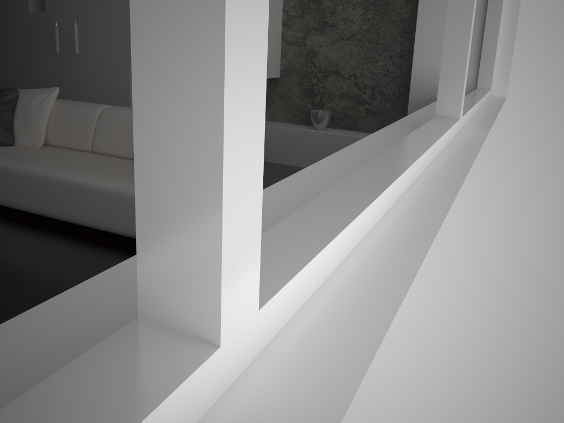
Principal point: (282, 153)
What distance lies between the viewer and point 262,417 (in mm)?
486

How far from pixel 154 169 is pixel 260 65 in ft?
0.50

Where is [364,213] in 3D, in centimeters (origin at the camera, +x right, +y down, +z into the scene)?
(16, 12, 93)

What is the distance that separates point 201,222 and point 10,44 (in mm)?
7314

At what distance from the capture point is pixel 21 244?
2.88m

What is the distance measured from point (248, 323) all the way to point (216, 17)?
0.34 m

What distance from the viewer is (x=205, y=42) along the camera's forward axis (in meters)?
0.44

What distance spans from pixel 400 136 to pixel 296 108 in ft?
10.4

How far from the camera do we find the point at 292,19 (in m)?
5.02

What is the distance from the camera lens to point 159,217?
0.50 metres

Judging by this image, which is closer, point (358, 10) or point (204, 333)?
point (204, 333)

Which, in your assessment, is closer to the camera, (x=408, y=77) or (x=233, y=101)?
(x=233, y=101)

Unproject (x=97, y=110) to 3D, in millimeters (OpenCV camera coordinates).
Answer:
(-1404, -322, 3685)

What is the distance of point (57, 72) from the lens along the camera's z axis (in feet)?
20.7

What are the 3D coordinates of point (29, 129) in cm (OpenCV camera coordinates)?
(-195, -19, 375)

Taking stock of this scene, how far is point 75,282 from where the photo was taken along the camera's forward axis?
247 centimetres

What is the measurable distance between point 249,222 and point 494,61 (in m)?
3.93

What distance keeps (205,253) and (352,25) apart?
454cm

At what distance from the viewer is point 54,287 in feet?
7.94

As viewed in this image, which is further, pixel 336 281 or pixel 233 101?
pixel 336 281

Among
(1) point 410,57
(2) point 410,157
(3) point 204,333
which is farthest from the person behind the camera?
(1) point 410,57

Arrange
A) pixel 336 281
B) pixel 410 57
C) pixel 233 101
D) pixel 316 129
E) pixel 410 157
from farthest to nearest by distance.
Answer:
pixel 316 129 > pixel 410 57 > pixel 410 157 > pixel 336 281 > pixel 233 101

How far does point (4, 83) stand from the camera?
6835mm
